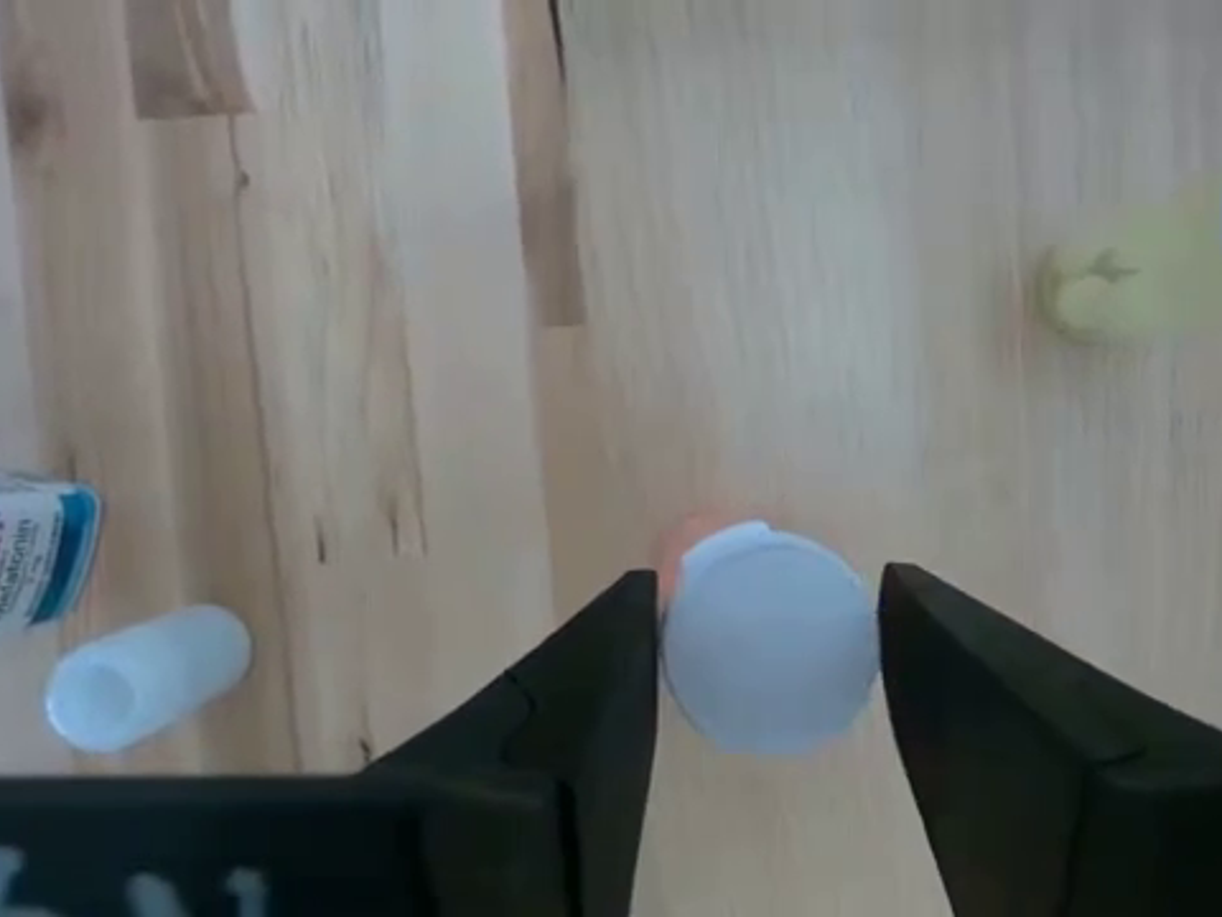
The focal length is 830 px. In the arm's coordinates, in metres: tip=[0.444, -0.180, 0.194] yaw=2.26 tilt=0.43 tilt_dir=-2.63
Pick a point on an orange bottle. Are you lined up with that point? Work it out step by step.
Orange bottle: at (762, 635)
Where the gripper would land: (772, 604)
Error right in the image ≈ -0.003 m
Error up in the image ≈ -0.002 m
Image right, in the arm's axes = (cos(yaw), sin(yaw)) = (cos(2.26), sin(2.26)) = (-0.636, 0.772)
Image up, in the arm's axes = (-sin(yaw), cos(yaw)) = (-0.772, -0.636)
Move = error right × image right + error up × image up = -0.003 × (-0.636, 0.772) + (-0.002) × (-0.772, -0.636) = (0.003, -0.001) m
Target = tip + move = (0.444, -0.180) + (0.003, -0.001) = (0.447, -0.181) m
Distance to move = √(0.003² + (-0.001)²) = 0.003 m
Lined up (within 0.02 m)? 0.003 < 0.02, so yes
